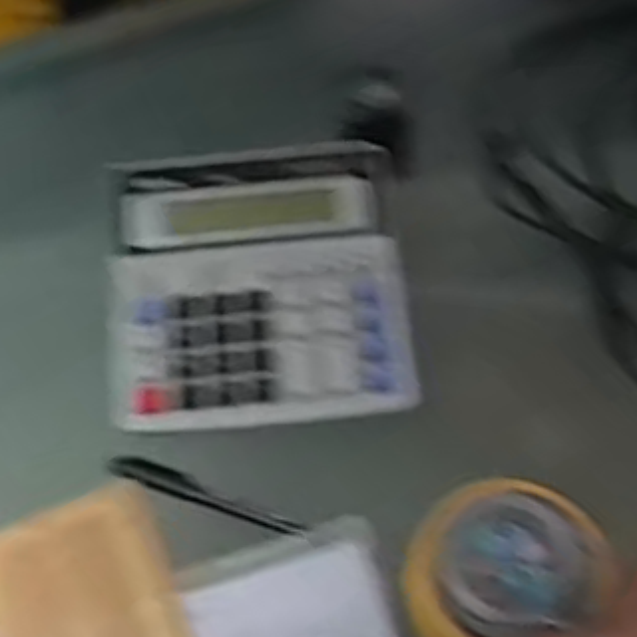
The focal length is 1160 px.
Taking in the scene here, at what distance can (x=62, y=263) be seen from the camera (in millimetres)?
663

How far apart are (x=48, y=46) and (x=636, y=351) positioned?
48.0 centimetres

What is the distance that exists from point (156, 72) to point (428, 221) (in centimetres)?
22.7

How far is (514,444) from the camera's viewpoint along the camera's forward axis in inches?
31.31

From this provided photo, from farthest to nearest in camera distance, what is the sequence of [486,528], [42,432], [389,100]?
[389,100] > [42,432] > [486,528]

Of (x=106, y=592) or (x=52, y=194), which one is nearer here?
(x=106, y=592)

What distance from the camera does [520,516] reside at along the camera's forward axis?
1.869 feet

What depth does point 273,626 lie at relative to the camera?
1.910ft

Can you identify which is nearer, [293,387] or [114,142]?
[293,387]

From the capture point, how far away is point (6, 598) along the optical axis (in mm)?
590

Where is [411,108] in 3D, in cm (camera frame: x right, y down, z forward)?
(5.8, -13.2, 72.8)

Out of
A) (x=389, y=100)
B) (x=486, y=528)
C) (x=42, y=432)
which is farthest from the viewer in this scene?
(x=389, y=100)

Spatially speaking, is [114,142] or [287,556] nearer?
[287,556]

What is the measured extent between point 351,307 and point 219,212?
0.100 m

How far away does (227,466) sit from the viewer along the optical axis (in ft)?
2.051

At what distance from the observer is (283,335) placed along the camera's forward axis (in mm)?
643

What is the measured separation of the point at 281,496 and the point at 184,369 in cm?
8.8

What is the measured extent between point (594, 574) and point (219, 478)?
198 mm

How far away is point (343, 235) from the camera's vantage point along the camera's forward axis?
2.213 feet

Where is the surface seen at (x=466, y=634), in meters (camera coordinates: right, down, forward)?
(0.069, 0.147, 0.549)

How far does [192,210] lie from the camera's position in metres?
0.683

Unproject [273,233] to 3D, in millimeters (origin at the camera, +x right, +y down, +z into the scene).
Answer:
(-26, -50, 679)

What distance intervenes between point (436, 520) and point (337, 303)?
0.140 metres
